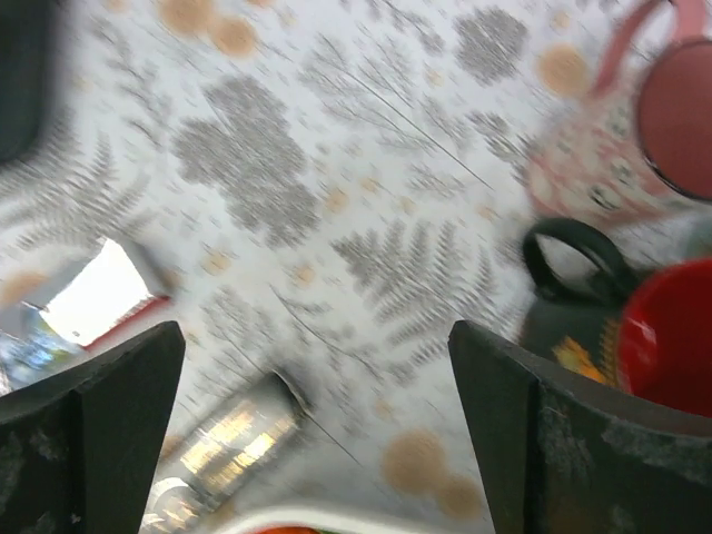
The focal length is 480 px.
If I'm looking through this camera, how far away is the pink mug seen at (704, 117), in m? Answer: 0.263 m.
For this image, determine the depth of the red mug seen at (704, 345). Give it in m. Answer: 0.316 m.
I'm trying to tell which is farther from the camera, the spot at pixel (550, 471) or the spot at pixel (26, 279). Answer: The spot at pixel (26, 279).
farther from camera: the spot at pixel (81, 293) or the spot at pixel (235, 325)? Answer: The spot at pixel (235, 325).
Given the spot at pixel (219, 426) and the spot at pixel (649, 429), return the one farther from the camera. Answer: The spot at pixel (219, 426).
